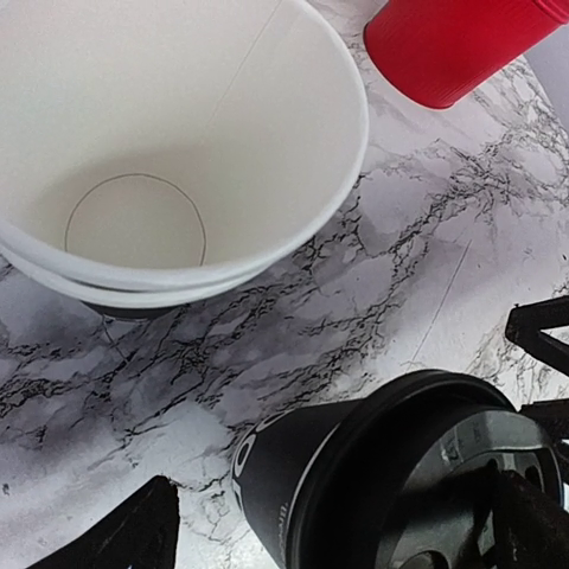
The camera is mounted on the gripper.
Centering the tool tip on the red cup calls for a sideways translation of 7.6 cm right.
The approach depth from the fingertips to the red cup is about 23.5 cm.
